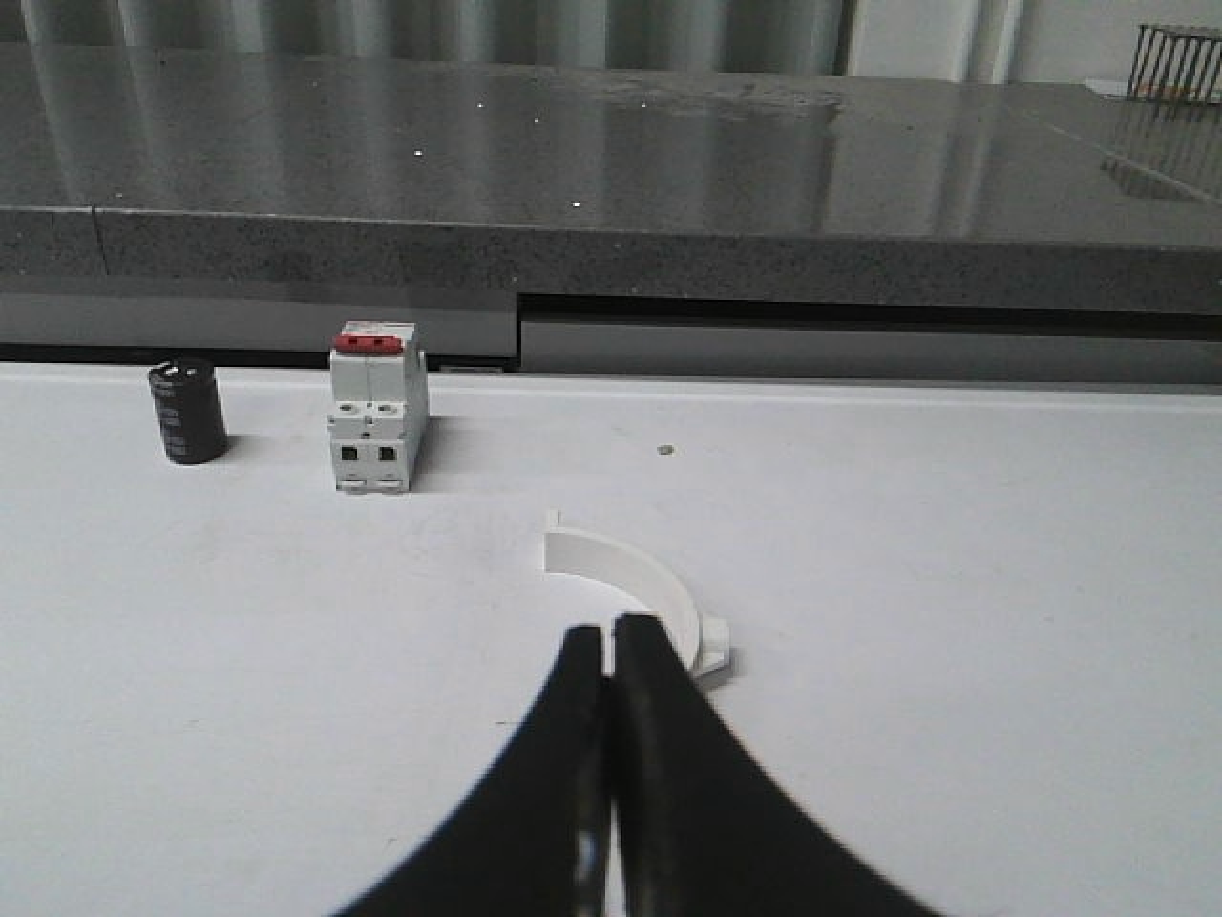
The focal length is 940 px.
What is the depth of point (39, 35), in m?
1.028
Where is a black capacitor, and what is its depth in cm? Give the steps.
Location: (193, 438)
Edge pixels: (177, 358), (200, 462)
Size in the image = √((200 − 177)² + (462 − 358)²) = 107 px
Actual size ≈ 5.3 cm
Depth = focal length × actual size ÷ size in the image = 940 × 5.3 ÷ 107 = 46.6 cm
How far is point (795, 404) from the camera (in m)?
0.561
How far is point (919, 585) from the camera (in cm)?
41.5
